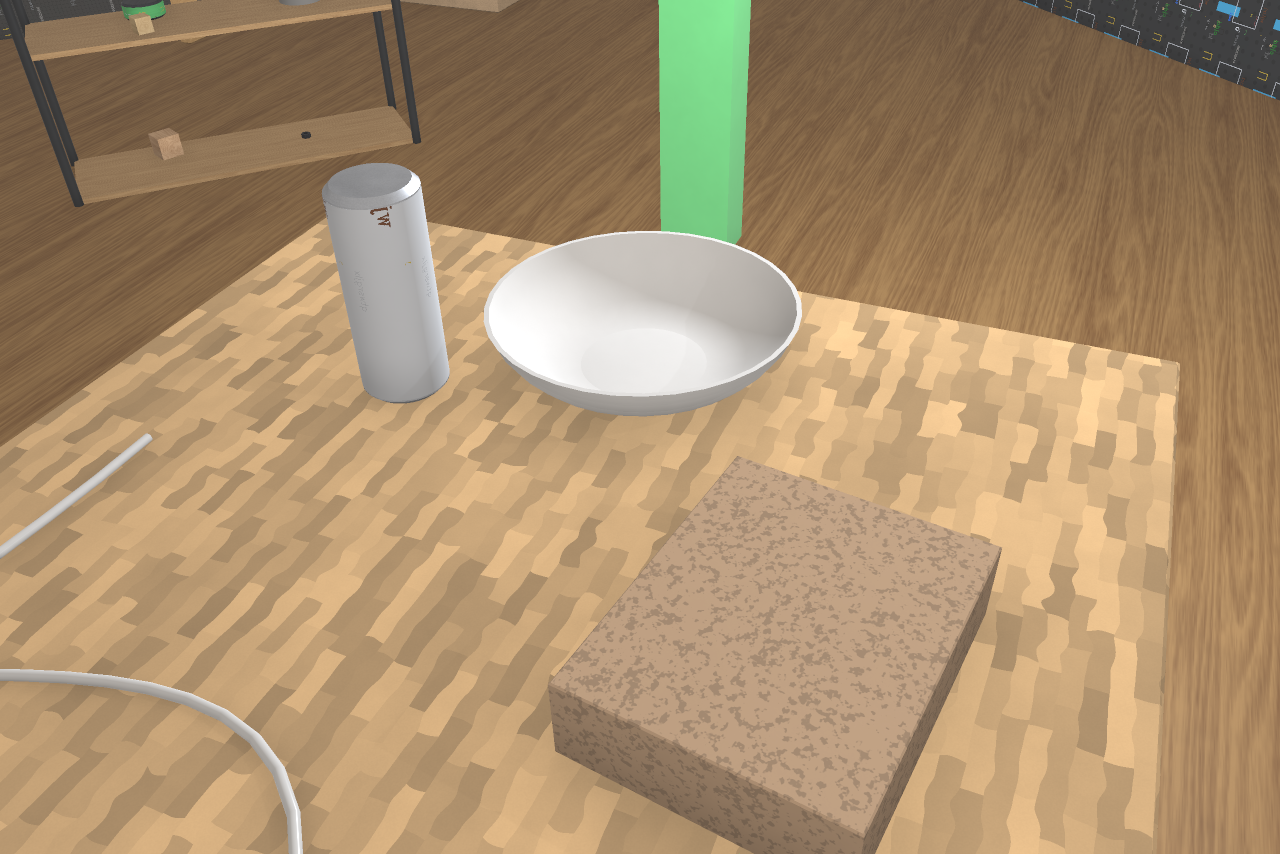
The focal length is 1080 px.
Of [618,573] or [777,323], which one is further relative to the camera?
[777,323]

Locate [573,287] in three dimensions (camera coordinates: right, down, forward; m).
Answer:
(-0.044, -0.092, 0.710)

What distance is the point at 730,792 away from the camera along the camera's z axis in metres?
0.396

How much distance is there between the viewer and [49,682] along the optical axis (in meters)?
0.482

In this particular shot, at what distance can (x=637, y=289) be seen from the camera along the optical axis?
2.361 feet

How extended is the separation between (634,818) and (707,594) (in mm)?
95

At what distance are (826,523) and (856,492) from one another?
0.295ft

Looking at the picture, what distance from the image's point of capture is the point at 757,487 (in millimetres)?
512

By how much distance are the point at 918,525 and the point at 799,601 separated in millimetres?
75

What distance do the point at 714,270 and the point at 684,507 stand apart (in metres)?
0.204

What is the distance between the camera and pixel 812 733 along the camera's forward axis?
0.400 meters

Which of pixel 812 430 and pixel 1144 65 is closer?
pixel 812 430

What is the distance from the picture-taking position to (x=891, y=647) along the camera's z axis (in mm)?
433

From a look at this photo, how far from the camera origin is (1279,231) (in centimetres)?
212.6

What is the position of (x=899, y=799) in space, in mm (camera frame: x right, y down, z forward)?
(102, 147, 425)

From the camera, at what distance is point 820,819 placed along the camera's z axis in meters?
0.375

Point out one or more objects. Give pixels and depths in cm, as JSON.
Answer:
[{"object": "bowl", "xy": [642, 321], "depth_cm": 70.8}]

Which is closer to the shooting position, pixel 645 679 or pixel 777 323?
pixel 645 679
